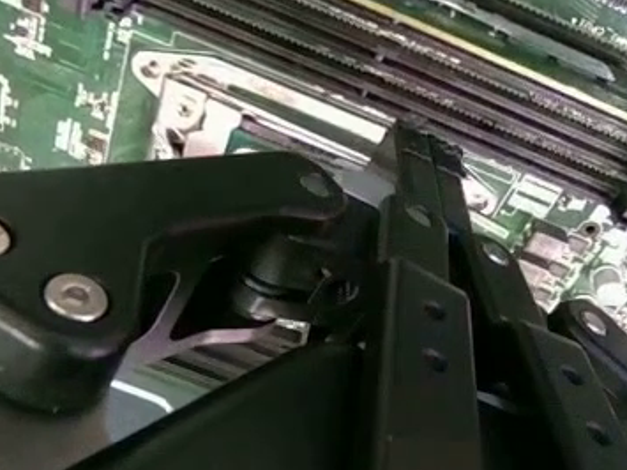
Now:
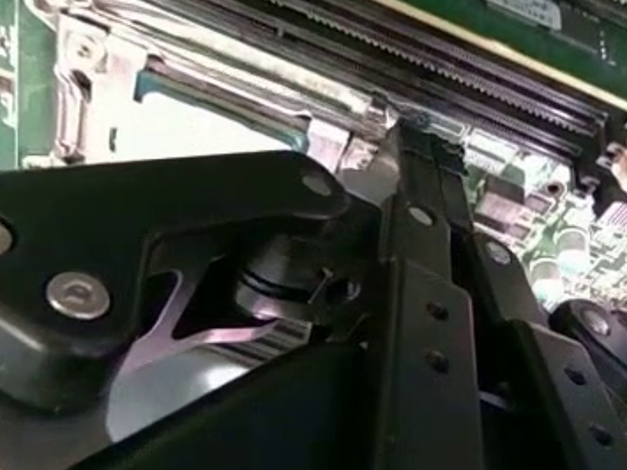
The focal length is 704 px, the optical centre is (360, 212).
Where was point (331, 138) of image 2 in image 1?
hidden
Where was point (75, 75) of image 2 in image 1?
[169, 135]
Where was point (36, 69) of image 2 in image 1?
[129, 131]
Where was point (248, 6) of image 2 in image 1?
[337, 69]
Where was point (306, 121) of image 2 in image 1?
hidden
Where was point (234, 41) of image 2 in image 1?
[319, 103]
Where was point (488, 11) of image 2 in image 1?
[559, 65]
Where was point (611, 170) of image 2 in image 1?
out of view
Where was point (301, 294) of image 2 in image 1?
on the gripper
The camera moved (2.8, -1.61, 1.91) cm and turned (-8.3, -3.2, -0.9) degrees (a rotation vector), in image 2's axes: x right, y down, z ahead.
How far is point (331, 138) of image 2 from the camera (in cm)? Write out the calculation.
In image 1: hidden, so can't triangulate
Depth by eye ≈ 16.4 cm
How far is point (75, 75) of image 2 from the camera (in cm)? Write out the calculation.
In image 1: (169, 135)
Lens distortion: small
With the camera's turn undone = (169, 135) rotated by (8.3, 3.2, 0.9) degrees = (208, 28)
Parallax in x = 208 − 75 = 133 px
Pixels from centre = 208 − 360 = -152 px
Depth = (focal length × move right − pixels from centre × move ahead) ÷ parallax = (704 × 2.8 − (-152) × 1.91) ÷ 133 = (1971.2 − (-290.32)) ÷ 133 = 2261.52 ÷ 133 = 17.0 cm
